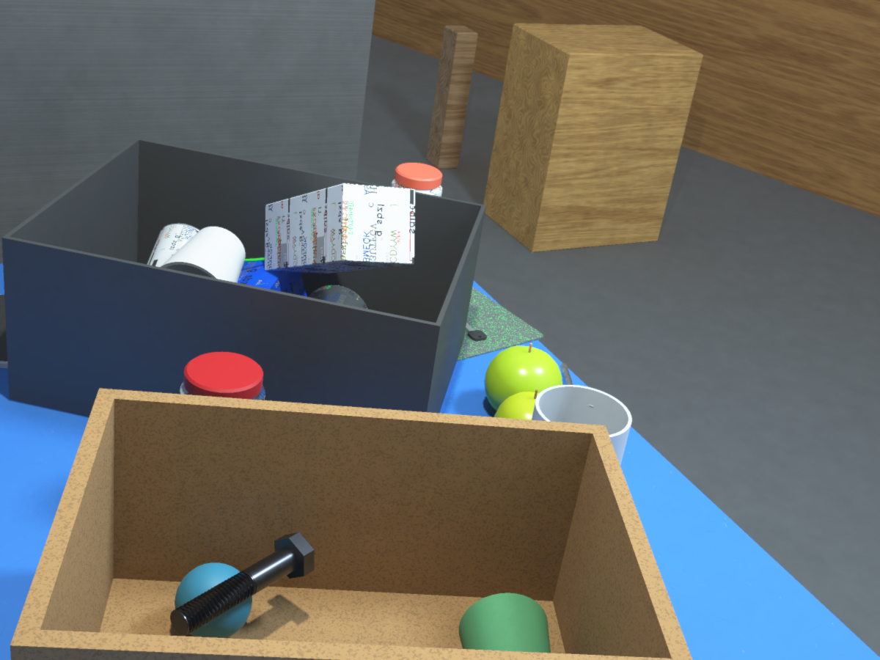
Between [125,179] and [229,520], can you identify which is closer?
[229,520]

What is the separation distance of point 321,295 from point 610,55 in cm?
210.2

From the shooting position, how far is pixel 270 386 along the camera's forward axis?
104.3 cm

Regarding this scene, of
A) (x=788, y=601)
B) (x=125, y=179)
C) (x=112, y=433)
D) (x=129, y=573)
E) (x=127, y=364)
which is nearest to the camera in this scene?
(x=112, y=433)

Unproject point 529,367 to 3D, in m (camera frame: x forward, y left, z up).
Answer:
(1.156, -0.090, -0.038)

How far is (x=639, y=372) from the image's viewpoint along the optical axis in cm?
276.8

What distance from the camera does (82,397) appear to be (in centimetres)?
108.5

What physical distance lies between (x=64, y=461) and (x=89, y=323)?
126 mm

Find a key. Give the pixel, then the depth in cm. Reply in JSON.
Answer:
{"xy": [475, 334], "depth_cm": 134.1}

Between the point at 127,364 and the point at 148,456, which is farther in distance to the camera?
the point at 127,364

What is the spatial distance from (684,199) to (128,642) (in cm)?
348.1

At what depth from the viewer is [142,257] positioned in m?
1.347

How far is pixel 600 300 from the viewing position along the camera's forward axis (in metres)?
3.100

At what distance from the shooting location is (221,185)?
1289 millimetres

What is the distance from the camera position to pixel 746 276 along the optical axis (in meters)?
3.381

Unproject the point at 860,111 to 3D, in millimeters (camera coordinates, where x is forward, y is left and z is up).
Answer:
(3955, -1452, 753)

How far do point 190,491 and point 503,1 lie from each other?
420.4 cm

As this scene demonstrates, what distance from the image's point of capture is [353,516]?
0.891 m
